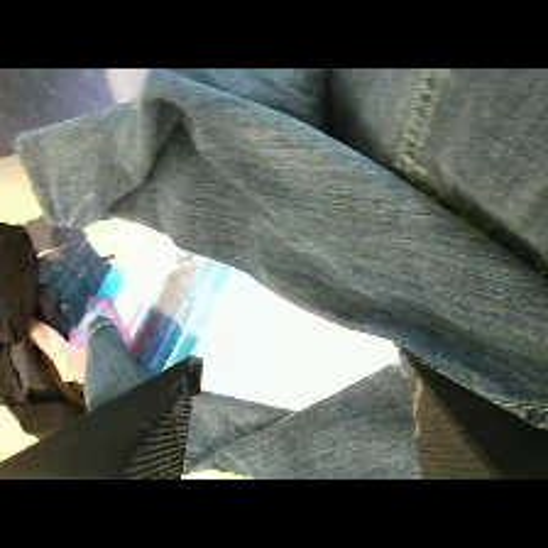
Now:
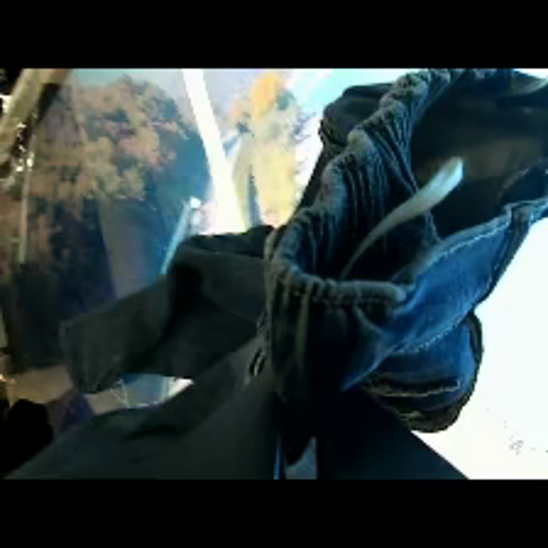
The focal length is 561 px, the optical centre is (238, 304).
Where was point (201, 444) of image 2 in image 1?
on the gripper
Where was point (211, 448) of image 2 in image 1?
on the gripper
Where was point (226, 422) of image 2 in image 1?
on the gripper
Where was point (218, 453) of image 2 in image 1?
on the gripper
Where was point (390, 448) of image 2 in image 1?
on the gripper
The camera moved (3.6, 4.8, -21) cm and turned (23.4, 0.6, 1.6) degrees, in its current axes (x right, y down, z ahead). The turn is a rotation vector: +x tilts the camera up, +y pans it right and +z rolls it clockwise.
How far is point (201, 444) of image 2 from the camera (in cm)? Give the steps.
Same point in image 1: it moves with the camera, so can't triangulate
Depth ≈ 10.9 cm
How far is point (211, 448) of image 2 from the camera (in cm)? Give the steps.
Same point in image 1: it moves with the camera, so can't triangulate
Depth ≈ 10.7 cm
